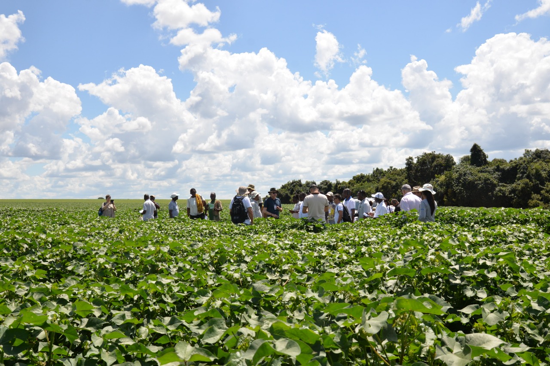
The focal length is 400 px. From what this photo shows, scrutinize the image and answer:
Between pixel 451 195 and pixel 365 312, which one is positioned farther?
pixel 451 195

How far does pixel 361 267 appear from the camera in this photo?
405 cm

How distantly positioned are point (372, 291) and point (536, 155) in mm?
59313

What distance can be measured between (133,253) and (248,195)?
9131 millimetres

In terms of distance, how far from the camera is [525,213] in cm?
1199

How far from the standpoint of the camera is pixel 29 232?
6965 millimetres

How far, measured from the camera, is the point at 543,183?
43.6 m

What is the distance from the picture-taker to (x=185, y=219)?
1265 cm

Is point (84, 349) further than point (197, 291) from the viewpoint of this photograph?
No

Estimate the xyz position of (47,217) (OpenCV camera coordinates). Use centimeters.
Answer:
(-877, 132, 1528)

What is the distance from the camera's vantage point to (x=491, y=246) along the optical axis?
5570 mm

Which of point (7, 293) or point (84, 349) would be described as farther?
point (7, 293)

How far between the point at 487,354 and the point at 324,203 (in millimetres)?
9803

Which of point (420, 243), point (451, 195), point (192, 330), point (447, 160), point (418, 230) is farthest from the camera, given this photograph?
point (447, 160)

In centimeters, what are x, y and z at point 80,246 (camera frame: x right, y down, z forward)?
(-279, 92, 571)

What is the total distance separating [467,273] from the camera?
11.7ft

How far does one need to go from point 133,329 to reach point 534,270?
3.62 metres

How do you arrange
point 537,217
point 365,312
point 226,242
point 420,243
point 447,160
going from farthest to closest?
point 447,160 > point 537,217 > point 226,242 > point 420,243 > point 365,312

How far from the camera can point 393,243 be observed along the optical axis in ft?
19.1

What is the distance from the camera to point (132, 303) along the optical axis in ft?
10.3

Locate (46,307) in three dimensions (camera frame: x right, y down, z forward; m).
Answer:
(-1.54, 0.83, 2.67)

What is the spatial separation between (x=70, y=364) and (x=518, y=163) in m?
54.9

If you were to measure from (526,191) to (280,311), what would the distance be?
164 ft
